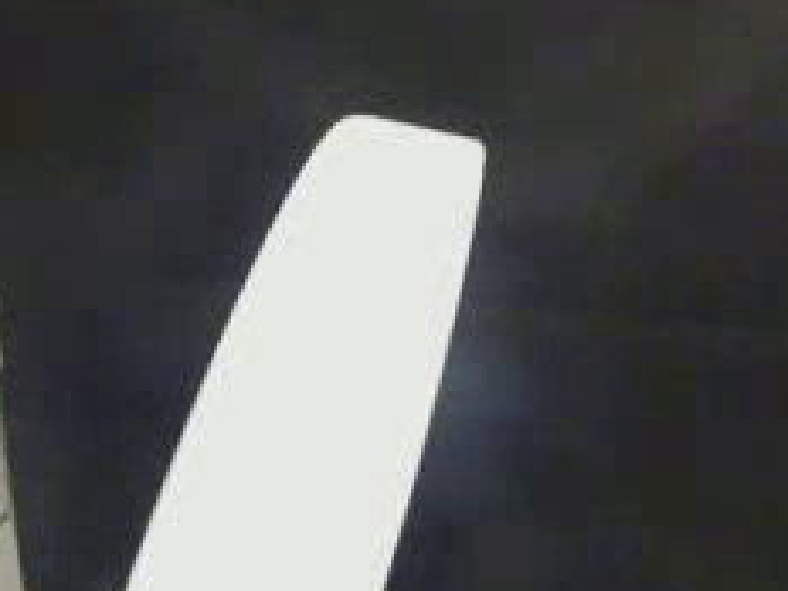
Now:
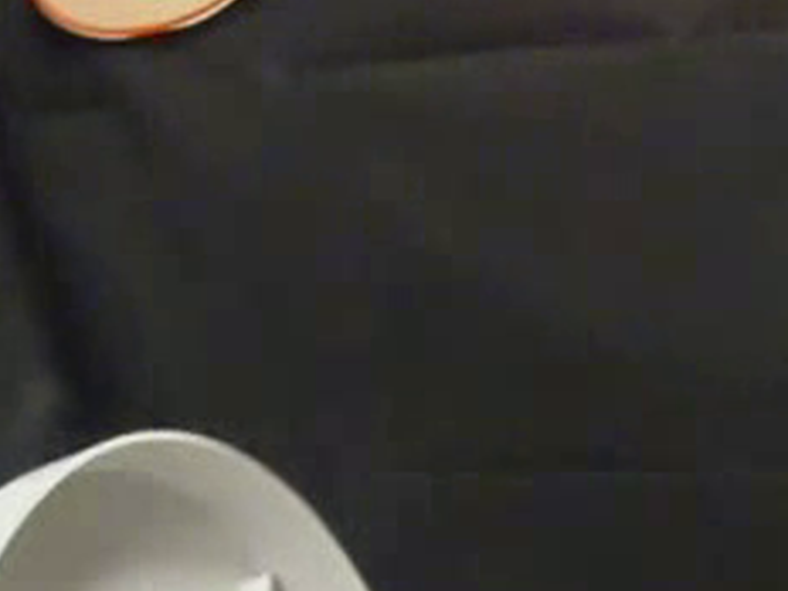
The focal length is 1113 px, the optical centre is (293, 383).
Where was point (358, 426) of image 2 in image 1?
[74, 230]
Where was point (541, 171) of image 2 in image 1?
out of view
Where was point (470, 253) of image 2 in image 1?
[214, 65]
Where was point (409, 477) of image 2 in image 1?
[119, 286]
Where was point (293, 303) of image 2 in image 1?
[27, 100]
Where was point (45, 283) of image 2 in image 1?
out of view
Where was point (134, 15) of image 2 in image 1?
out of view
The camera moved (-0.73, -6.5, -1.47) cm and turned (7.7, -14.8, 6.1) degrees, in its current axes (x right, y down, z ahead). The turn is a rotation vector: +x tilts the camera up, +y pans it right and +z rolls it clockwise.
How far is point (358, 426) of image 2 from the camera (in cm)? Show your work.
Match in image 1: (74, 230)
Lens distortion: too large to triangulate
Estimated depth ≈ 109.9 cm
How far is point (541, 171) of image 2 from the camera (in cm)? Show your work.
Match in image 1: out of view, so can't triangulate
Estimated depth ≈ 98.3 cm
